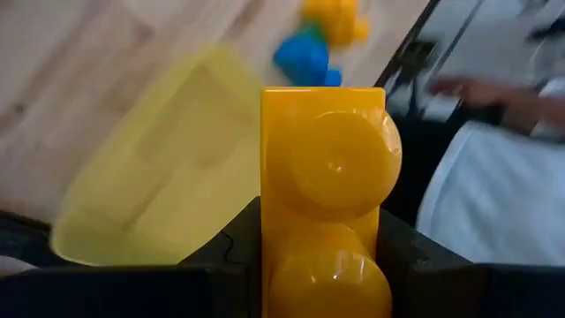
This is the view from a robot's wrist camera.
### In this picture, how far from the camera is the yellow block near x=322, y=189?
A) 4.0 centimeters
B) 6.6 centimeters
B

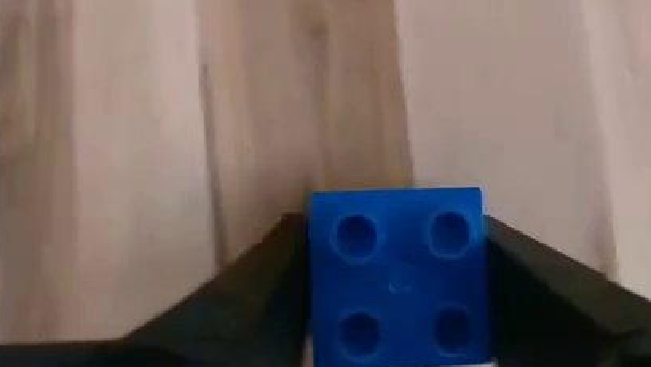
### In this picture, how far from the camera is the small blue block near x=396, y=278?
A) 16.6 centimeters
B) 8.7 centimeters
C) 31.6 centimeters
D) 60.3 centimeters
B

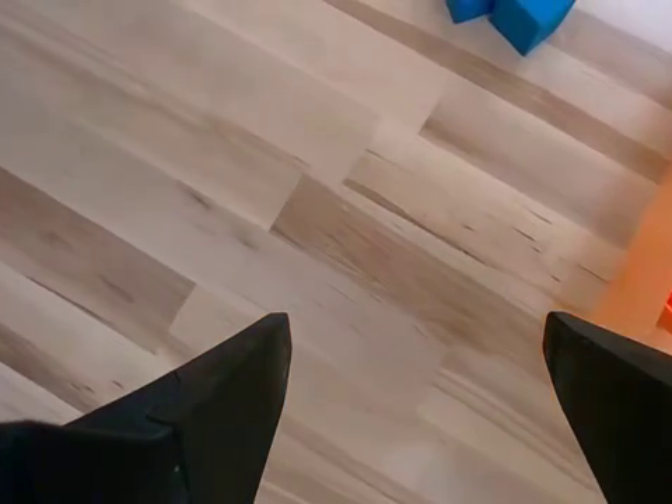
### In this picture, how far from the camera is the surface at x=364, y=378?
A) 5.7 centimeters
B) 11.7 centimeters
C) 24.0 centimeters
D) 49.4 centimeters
C

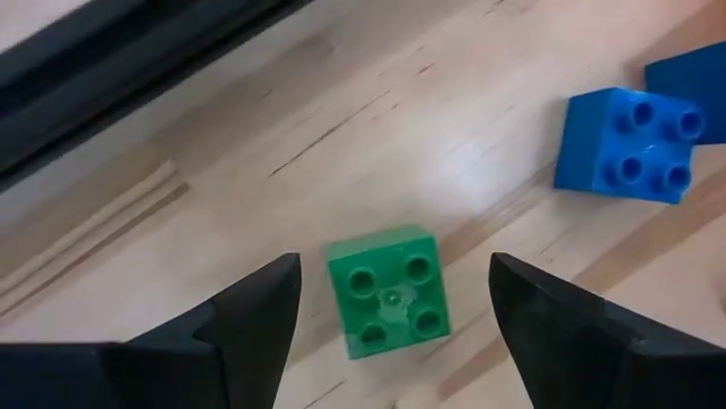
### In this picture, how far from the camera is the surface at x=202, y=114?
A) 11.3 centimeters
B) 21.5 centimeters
A

